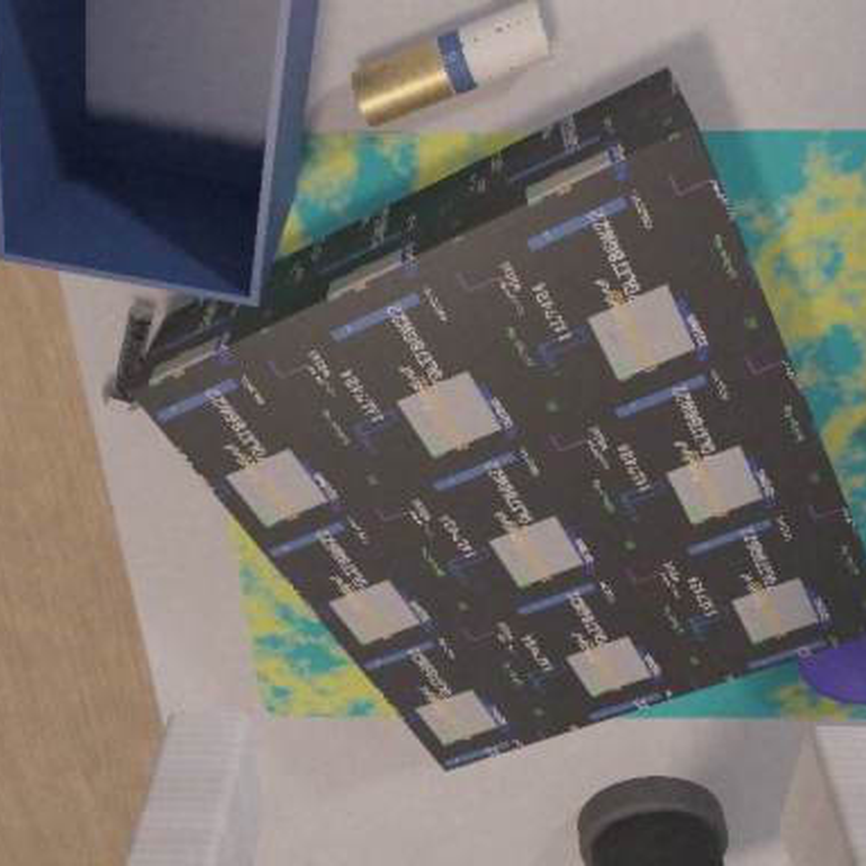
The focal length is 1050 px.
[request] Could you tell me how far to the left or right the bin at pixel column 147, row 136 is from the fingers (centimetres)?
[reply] left: 13.2
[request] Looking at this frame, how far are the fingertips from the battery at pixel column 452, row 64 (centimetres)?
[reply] 29.5
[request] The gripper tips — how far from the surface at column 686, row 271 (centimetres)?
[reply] 27.3
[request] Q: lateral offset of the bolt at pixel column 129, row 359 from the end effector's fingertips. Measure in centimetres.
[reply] left: 15.3
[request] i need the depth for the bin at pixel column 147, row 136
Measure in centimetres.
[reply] 40.0
